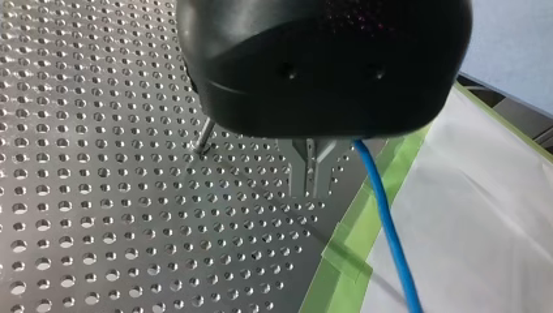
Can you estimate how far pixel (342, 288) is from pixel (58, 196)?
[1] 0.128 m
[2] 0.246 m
2
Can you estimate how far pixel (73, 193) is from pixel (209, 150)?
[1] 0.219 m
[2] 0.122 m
2
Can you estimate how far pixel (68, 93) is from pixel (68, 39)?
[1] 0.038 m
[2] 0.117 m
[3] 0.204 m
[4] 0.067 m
4
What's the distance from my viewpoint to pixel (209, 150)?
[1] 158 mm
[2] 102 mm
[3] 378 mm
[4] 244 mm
3
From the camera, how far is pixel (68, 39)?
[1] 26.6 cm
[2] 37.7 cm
2
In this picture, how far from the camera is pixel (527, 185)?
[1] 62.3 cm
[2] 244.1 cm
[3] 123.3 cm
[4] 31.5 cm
1
